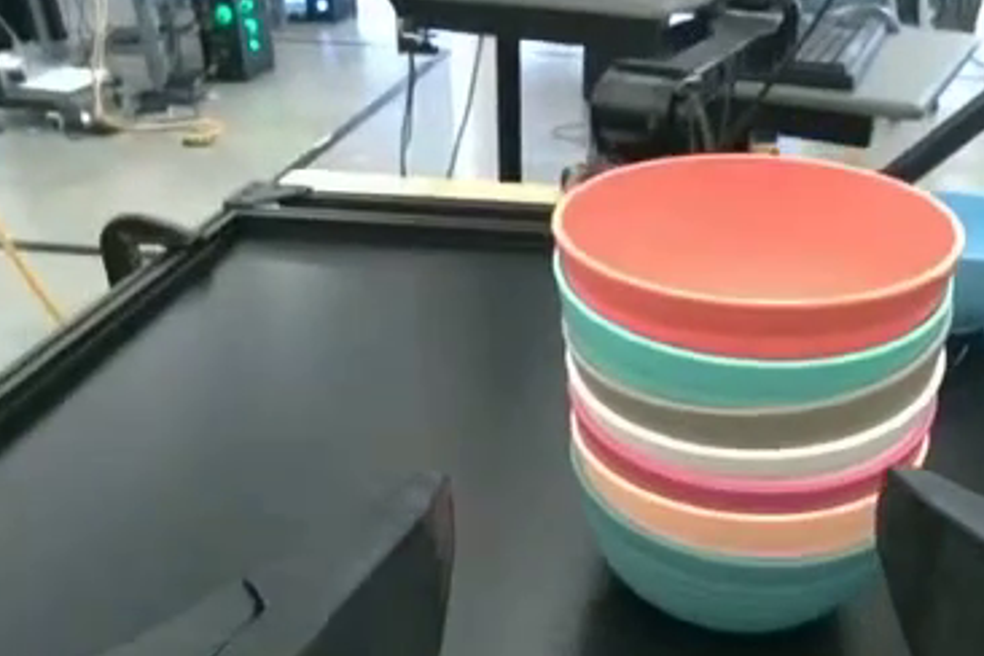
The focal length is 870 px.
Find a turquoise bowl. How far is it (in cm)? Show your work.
Position in the image: (738, 595)
Opposite edges: (601, 546), (847, 602)
Size in pixels = sqrt((847 - 601)^2 + (602 - 546)^2) = 252 px
True size: about 10.3 cm
Depth = focal length * true size / size in pixels = 870 * 10.3 / 252 = 35.6 cm
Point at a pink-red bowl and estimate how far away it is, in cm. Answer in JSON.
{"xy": [738, 496], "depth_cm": 31.1}
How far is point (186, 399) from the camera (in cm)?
53.7
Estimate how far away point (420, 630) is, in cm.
9.0
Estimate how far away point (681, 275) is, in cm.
39.6
